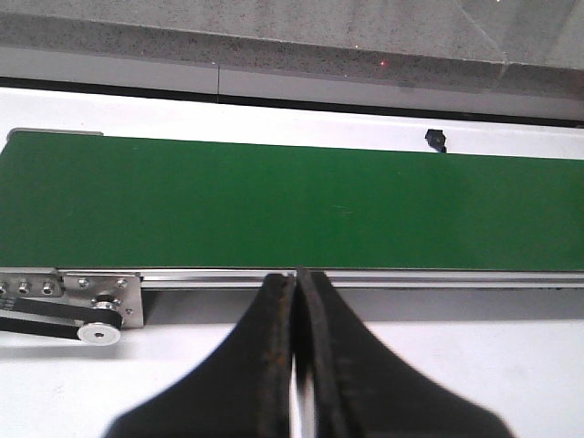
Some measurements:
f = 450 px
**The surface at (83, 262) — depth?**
30.9 cm

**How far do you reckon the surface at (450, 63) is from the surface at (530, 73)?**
11.7 cm

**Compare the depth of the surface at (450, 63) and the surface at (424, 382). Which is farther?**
the surface at (450, 63)

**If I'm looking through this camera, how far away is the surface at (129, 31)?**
52.2 cm

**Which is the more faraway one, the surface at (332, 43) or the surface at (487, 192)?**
the surface at (332, 43)

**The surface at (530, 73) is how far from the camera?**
60.6 cm

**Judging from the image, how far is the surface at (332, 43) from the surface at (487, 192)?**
26.7 cm

